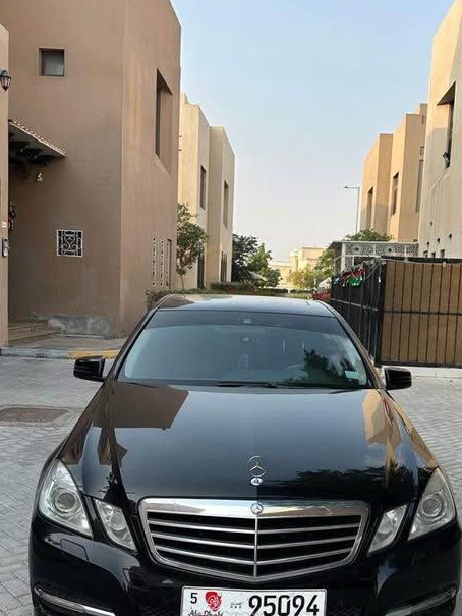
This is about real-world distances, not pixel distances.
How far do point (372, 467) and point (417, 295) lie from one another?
424 inches

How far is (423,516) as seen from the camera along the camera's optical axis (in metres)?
2.72

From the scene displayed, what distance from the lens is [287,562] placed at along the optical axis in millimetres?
2523

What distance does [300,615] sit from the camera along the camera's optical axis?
2.48 metres

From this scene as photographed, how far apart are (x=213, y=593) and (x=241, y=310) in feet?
7.92

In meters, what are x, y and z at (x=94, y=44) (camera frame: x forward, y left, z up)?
(18.17, 3.51, 6.80)

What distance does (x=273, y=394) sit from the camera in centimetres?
363

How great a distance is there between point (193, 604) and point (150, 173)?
20646mm

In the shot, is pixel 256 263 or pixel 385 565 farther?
pixel 256 263

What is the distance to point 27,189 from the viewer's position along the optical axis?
1832 centimetres

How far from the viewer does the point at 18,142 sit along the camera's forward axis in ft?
53.7

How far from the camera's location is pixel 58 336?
1796cm

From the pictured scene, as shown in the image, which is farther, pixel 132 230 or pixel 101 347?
pixel 132 230

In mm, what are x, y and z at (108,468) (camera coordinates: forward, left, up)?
(2806, 511, -675)

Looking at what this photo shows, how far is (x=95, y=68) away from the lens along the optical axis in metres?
18.1

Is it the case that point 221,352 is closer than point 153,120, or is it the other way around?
point 221,352

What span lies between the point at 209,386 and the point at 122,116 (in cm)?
1567

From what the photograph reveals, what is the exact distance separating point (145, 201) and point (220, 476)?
19.5 m

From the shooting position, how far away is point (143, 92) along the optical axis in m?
20.7

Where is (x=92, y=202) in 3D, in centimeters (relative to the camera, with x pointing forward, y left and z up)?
(1819, 363, 276)

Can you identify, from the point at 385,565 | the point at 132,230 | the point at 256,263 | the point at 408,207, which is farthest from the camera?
the point at 256,263

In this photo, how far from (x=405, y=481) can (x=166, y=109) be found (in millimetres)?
24099

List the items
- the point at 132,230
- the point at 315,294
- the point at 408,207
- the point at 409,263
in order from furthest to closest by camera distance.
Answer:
1. the point at 408,207
2. the point at 315,294
3. the point at 132,230
4. the point at 409,263
